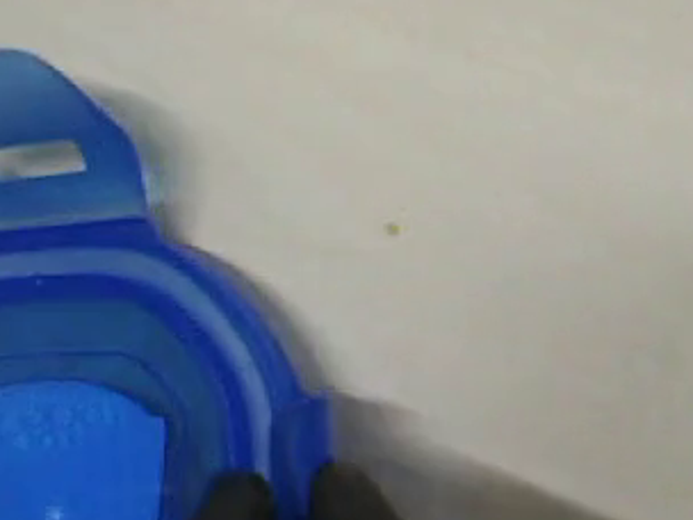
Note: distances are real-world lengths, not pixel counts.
- Pixel [621, 382] from pixel [411, 386], distance? Roughly is fine.
- 3 cm.
- depth from camera for pixel [411, 386]
Roughly is fine.
- 15 cm.
- Need depth of pixel [600, 137] from the camera. Roughly is fine.
- 15 cm.
